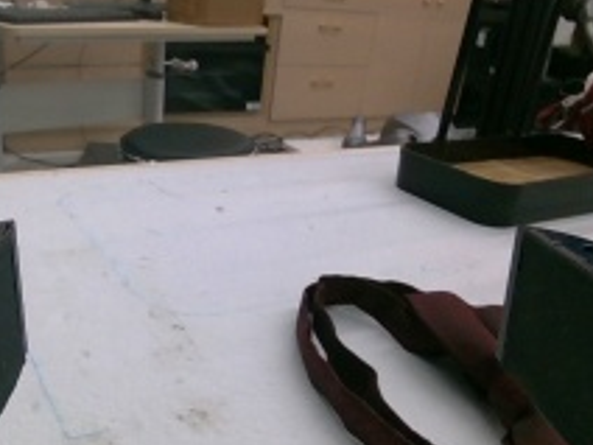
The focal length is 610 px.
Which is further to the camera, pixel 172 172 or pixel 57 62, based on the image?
pixel 57 62

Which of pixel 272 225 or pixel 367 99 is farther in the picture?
pixel 367 99

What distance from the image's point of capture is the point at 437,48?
3447mm

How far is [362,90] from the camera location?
3.278 meters

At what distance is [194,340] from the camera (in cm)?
24.4

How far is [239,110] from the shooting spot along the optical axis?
2969 millimetres

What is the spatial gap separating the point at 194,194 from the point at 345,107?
9.613 ft

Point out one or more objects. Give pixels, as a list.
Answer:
- bow tie (432, 376)

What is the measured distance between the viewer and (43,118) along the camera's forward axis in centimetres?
187.6

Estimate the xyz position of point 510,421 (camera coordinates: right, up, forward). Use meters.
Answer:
(0.068, -0.064, 0.209)

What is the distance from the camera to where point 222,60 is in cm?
282.9

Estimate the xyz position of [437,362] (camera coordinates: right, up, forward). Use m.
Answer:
(0.056, -0.057, 0.258)

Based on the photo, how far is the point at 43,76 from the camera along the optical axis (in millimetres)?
2194

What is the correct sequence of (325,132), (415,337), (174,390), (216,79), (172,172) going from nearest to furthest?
1. (174,390)
2. (415,337)
3. (172,172)
4. (216,79)
5. (325,132)

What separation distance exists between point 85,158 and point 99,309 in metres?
2.285

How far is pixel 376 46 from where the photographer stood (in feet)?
10.559

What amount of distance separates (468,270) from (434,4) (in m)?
3.251

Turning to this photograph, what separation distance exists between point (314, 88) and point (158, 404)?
3.000 m
